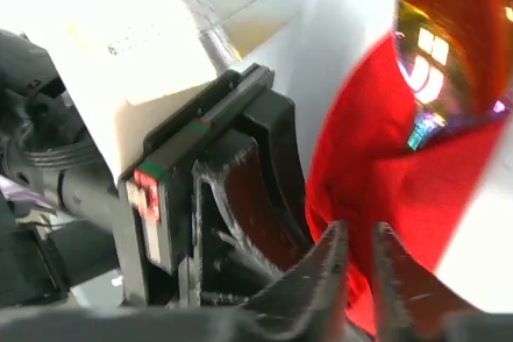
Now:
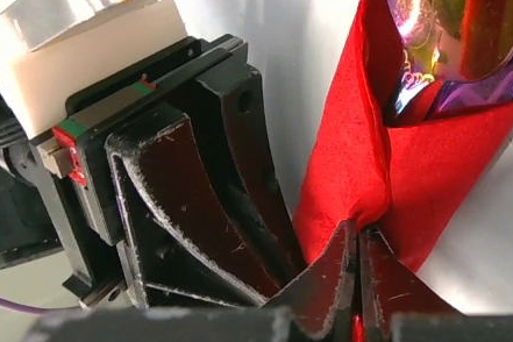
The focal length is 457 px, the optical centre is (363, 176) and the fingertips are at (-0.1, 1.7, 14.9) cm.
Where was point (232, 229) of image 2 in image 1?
[285, 236]
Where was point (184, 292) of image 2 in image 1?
[236, 297]
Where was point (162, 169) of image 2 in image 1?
[236, 188]
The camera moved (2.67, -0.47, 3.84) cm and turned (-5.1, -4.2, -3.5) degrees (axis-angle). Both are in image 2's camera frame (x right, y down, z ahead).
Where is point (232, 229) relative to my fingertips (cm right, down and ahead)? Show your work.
Match in image 1: (285, 236)
Lens distortion: small
Corrected for the turn = (285, 236) rotated by (5.1, 4.2, 3.5) degrees = (317, 191)
Shift in x = 317 − 232 = 85 px
Pixels from centre = 317 − 363 = -46 px
Depth = (focal length × move right − pixels from centre × move ahead) ÷ shift = (457 × 2.67 − (-46) × 3.84) ÷ 85 = (1220.19 − (-176.64)) ÷ 85 = 1396.83 ÷ 85 = 16.4 cm
Right of the camera = (x − centre x) × depth ÷ focal length = (232 − 363) × 16.4 ÷ 457 = -4.7 cm
Down from the camera = (y − centre y) × depth ÷ focal length = (229 − 176) × 16.4 ÷ 457 = 1.9 cm
From the fingertips = (right, down, depth) − fingertips = (-4.7, 1.9, 16.4) − (-0.1, 1.7, 14.9) = (-4.6, 0.2, 1.5) cm
Between the fingers? maybe
